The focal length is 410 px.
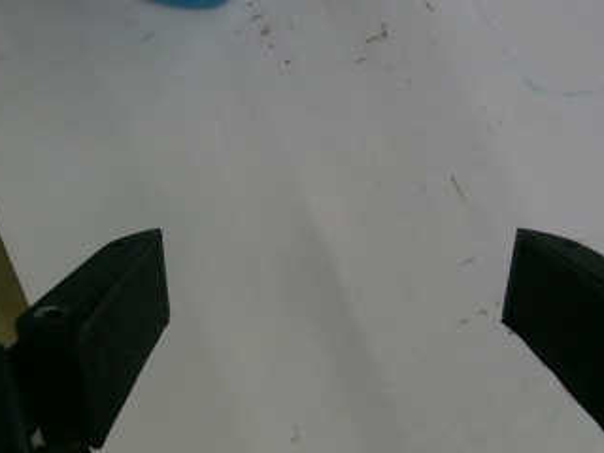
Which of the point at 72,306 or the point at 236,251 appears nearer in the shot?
the point at 72,306

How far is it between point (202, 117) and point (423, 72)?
12.7 cm

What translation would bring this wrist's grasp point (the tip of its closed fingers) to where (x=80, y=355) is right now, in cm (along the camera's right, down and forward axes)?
(-4.1, 1.3, -5.2)

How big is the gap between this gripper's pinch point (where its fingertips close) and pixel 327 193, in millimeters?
116

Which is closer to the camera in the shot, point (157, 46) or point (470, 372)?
point (470, 372)

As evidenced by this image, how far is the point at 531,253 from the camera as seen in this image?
8.7 cm

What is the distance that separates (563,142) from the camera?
0.227m

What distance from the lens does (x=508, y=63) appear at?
0.760ft

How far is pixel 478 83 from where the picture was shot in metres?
0.231

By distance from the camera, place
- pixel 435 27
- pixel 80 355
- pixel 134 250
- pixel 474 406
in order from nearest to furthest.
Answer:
pixel 80 355, pixel 134 250, pixel 474 406, pixel 435 27

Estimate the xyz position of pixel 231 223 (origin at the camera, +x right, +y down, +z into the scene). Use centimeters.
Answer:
(-3.9, -0.2, 22.5)

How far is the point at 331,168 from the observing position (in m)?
0.227

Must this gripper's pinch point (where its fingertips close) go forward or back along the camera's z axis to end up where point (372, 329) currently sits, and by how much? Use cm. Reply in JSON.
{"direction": "forward", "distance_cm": 10.6}

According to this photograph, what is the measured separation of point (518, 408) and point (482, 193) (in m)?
0.114

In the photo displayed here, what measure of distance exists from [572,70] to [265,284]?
0.210 metres

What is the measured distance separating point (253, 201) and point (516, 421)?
0.180 metres

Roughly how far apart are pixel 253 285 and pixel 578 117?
0.663ft

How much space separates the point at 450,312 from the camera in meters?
0.219

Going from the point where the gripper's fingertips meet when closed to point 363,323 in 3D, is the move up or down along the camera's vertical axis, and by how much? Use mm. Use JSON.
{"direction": "down", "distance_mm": 45}

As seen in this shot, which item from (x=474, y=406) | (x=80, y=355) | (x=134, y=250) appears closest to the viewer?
(x=80, y=355)

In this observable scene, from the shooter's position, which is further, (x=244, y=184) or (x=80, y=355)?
(x=244, y=184)

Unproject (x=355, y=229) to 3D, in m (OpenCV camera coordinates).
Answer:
(0.029, 0.002, 0.223)

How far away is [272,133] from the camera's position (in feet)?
0.752

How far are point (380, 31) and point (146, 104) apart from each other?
5.52 inches

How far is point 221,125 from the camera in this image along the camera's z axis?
230 millimetres

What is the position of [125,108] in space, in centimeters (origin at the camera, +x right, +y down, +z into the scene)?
(-10.1, -6.7, 23.2)

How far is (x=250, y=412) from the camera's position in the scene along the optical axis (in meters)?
0.215
